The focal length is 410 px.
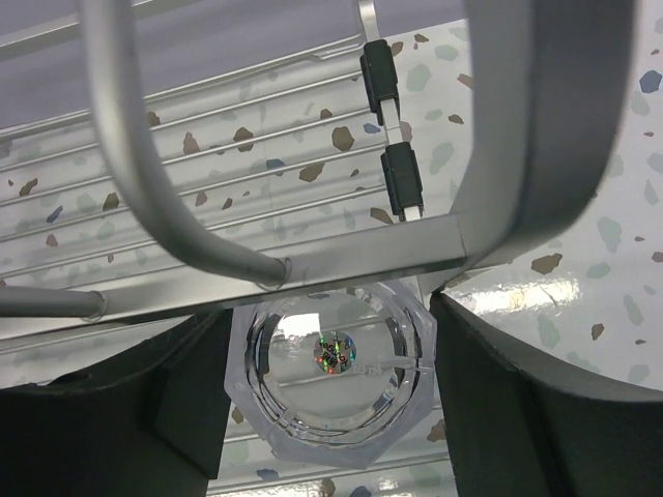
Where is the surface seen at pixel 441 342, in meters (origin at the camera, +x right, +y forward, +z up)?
(0.033, 0.130, -0.028)

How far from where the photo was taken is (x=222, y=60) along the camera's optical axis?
291 mm

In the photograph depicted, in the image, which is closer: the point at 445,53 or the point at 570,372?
the point at 570,372

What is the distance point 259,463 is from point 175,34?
11.19 inches

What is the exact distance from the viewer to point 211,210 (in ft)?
0.931

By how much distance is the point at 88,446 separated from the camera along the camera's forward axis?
0.199 feet

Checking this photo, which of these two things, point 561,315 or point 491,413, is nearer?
point 491,413

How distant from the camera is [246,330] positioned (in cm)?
13.1

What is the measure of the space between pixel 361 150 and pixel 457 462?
207 mm

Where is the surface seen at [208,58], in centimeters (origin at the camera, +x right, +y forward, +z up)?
(-9.4, 28.9, 14.0)

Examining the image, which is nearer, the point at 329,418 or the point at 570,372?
the point at 570,372

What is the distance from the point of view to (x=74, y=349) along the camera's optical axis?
0.283m

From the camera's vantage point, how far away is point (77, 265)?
294 mm

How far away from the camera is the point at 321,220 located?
272 mm

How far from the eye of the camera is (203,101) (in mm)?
298

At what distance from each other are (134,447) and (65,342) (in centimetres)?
26.6

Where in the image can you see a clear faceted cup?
[329, 385]

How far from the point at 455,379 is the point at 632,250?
194 millimetres
